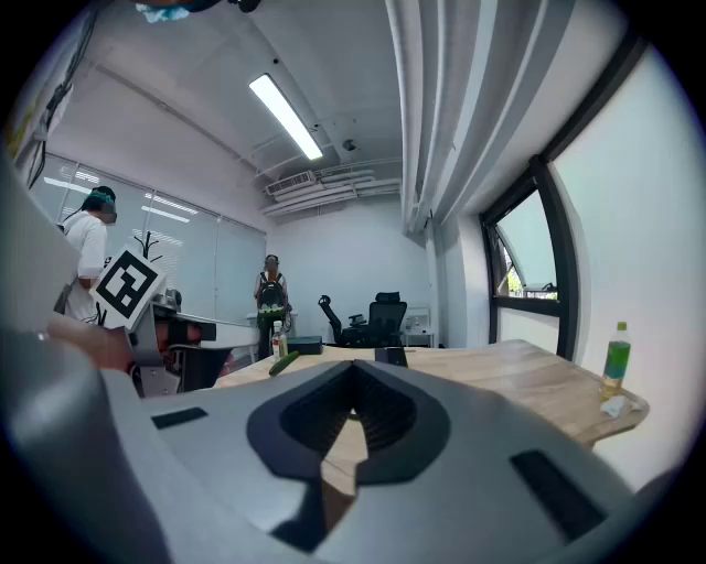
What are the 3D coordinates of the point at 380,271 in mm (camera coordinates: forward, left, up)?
(2658, -449, 139)

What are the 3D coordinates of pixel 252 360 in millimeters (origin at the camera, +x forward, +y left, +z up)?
(2189, 1536, -1242)

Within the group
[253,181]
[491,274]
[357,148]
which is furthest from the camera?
[253,181]

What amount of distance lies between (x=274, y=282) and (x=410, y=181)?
161.9 centimetres

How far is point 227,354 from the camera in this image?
166mm

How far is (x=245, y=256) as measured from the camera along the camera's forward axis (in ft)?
8.55

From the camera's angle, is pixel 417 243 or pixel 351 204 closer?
pixel 417 243

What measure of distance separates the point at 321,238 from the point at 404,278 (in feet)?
5.30

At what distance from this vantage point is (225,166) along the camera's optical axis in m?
2.05

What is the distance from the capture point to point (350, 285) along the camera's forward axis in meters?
2.77

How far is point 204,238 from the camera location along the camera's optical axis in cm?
189.5

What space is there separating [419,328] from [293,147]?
326.2cm

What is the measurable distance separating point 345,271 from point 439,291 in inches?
59.34

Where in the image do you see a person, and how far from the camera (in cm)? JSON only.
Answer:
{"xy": [271, 294], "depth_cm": 162.7}

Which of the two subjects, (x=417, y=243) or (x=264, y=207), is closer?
(x=417, y=243)

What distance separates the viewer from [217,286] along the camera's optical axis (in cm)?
209.5

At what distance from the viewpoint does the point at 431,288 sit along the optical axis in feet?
6.75

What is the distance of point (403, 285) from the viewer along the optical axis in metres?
2.54
